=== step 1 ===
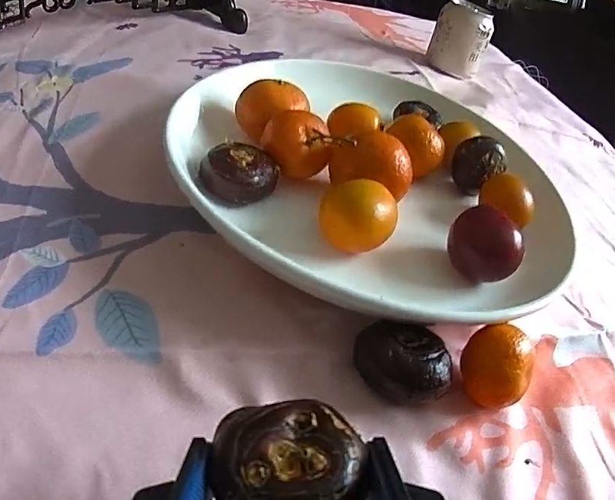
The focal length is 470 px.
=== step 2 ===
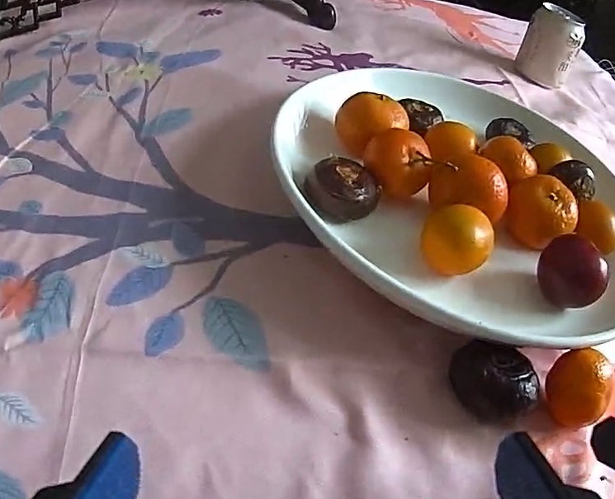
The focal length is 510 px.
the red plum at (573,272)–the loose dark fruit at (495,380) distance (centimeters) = 8
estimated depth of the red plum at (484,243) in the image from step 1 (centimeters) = 22
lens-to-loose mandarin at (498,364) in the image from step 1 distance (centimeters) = 18
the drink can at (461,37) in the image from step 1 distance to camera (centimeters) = 48
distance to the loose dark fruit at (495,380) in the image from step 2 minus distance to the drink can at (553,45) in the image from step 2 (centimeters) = -28
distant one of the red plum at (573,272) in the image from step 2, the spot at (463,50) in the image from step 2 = spot at (463,50) in the image from step 2
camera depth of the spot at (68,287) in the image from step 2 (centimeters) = 23
